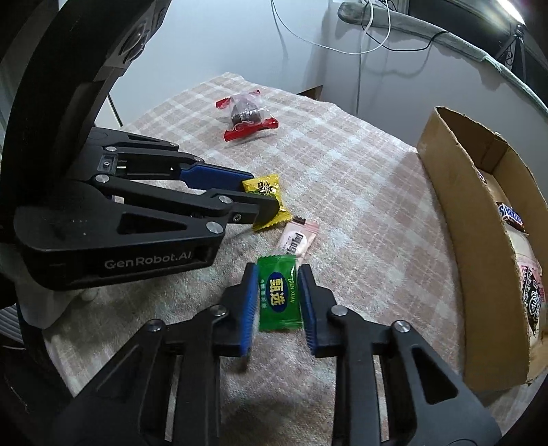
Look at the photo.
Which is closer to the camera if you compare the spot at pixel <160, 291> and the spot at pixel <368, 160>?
the spot at pixel <160, 291>

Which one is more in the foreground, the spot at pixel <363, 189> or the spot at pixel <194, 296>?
the spot at pixel <194, 296>

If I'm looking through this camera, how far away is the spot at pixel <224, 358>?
9 centimetres

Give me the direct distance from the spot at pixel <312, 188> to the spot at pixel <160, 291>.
13 centimetres

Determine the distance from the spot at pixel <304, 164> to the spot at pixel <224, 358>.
16 centimetres

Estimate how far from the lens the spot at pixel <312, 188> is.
16 centimetres

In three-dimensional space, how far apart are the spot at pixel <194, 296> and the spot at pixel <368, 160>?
19 centimetres

